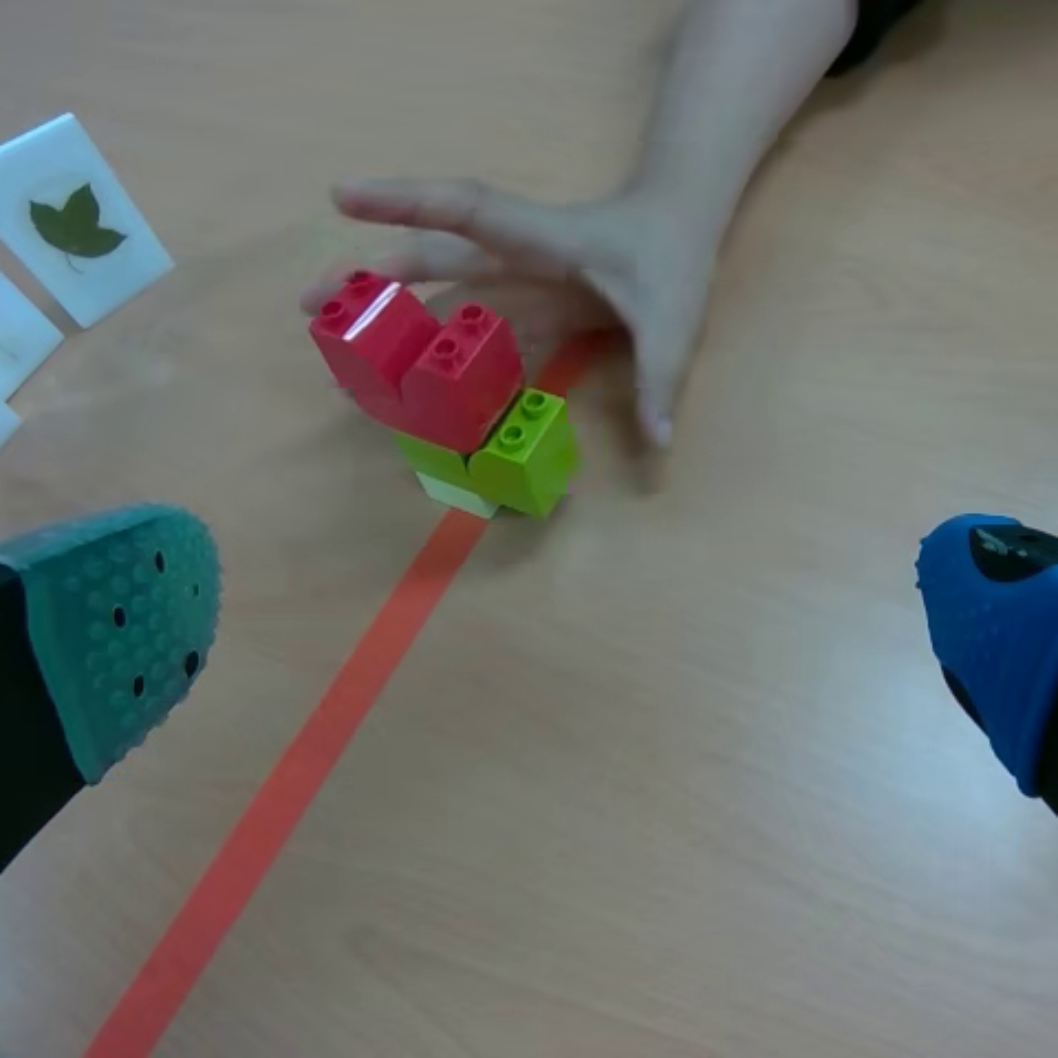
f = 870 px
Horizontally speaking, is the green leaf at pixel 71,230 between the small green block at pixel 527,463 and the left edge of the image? yes
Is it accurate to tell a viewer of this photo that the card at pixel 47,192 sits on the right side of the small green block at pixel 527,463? no
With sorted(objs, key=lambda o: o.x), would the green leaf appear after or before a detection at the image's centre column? before
